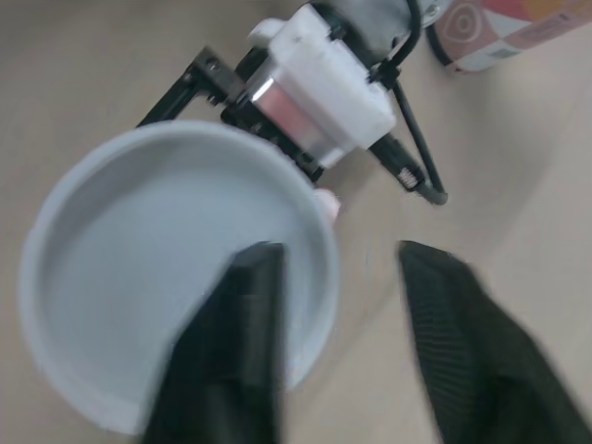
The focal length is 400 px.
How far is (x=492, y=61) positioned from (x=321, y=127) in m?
0.197

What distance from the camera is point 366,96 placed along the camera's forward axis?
0.133 m

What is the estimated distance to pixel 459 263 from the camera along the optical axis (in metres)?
0.078

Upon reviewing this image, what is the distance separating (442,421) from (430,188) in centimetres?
12.2

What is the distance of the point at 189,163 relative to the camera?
0.094 meters

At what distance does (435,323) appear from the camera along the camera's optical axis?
73 millimetres

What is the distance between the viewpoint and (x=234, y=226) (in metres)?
0.102

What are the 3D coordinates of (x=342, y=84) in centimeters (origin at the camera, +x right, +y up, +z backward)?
(1.5, 4.5, -13.1)

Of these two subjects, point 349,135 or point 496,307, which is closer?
point 496,307

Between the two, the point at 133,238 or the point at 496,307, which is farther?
the point at 133,238

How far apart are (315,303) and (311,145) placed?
5.9cm

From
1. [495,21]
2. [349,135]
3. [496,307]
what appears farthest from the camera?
[495,21]

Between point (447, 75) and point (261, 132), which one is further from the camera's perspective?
point (447, 75)

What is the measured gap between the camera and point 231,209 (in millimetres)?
102

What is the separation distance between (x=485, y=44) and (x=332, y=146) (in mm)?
184

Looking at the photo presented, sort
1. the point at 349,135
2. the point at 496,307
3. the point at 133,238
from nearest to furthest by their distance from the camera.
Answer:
the point at 496,307 < the point at 133,238 < the point at 349,135

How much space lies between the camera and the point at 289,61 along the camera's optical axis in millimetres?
128

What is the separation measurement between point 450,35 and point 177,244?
0.835 feet

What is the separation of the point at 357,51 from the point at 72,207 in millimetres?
116

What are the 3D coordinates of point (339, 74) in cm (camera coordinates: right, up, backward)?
(1.4, 4.8, -13.0)

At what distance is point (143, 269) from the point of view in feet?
0.320

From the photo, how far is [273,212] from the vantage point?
0.103 m

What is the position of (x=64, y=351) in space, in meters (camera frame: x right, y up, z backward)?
(-0.049, -0.027, -0.085)
